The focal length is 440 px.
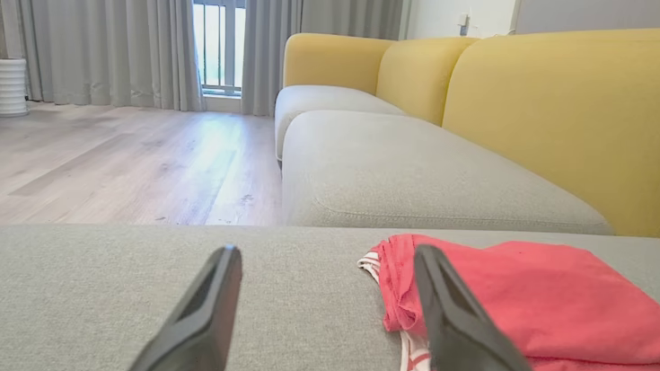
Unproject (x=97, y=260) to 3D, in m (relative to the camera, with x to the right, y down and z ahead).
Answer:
(-0.206, 0.066, 0.380)

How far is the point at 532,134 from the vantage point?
3.635 feet

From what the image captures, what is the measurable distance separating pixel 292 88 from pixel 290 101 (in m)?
0.56

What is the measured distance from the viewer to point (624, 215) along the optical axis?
0.79 m

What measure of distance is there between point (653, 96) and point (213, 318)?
35.92 inches

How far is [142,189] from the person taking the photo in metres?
1.69

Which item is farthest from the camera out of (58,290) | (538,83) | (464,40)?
(464,40)

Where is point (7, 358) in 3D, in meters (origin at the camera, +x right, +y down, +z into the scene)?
(-0.195, 0.104, 0.249)

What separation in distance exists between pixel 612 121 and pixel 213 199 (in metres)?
1.27

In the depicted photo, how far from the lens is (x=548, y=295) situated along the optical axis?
1.002 feet

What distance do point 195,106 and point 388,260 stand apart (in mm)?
3594

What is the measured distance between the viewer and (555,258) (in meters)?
0.35

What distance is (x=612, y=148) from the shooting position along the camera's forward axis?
83.6cm

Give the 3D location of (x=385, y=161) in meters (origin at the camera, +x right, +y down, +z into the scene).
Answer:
(0.111, -0.048, 0.885)

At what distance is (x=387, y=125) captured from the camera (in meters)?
1.32

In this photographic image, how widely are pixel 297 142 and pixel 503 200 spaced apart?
2.026ft

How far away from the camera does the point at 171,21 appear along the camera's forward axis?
349.7 cm

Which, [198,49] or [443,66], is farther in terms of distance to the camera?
[198,49]

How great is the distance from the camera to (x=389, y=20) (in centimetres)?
365.1

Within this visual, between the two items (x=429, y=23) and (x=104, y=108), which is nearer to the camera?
(x=429, y=23)

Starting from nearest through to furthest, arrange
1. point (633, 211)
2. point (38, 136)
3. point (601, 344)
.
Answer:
point (601, 344) < point (633, 211) < point (38, 136)

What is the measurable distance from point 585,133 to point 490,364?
99.3 cm

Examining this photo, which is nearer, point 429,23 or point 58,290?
point 58,290
